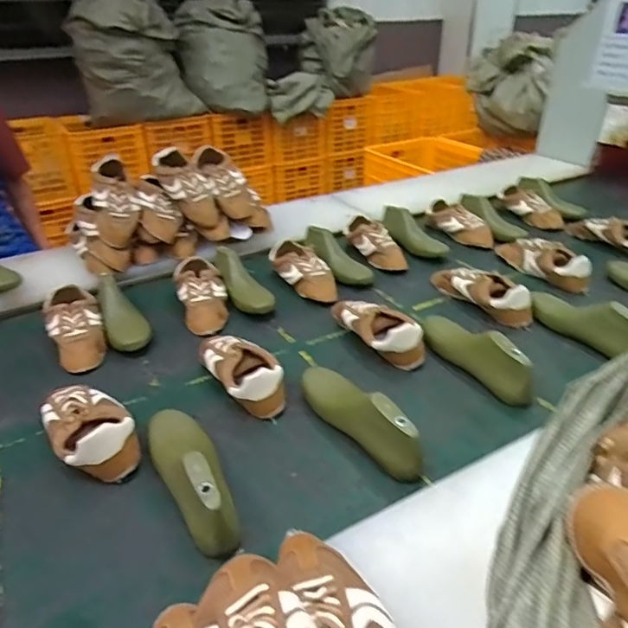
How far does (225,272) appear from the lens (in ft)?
4.161

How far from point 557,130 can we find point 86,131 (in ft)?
7.052

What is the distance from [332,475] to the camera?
810 millimetres

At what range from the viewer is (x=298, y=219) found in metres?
1.636

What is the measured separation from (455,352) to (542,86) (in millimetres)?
2047

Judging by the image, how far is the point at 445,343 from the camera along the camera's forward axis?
3.045 ft

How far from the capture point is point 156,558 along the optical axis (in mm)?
608

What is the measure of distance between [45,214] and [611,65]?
249.4 centimetres

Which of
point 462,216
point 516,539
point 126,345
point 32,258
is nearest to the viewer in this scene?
point 516,539

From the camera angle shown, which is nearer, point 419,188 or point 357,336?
point 357,336

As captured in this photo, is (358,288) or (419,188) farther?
(419,188)

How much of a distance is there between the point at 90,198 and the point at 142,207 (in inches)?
4.86

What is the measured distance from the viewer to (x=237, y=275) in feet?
3.676

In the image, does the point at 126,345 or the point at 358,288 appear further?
the point at 358,288

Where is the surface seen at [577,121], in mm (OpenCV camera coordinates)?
(957, -699, 1856)

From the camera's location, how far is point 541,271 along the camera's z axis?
124.1 centimetres

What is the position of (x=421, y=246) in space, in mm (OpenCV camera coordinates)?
(286, -178, 1359)

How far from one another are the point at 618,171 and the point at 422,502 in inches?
70.83

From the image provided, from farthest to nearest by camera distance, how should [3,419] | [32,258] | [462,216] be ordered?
[462,216], [32,258], [3,419]

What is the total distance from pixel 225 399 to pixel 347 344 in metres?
0.268

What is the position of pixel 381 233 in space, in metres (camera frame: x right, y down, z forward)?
(0.174, -0.208, 1.326)

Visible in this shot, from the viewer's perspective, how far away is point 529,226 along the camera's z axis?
5.064 feet

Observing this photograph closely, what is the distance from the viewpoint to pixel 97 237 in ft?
3.782
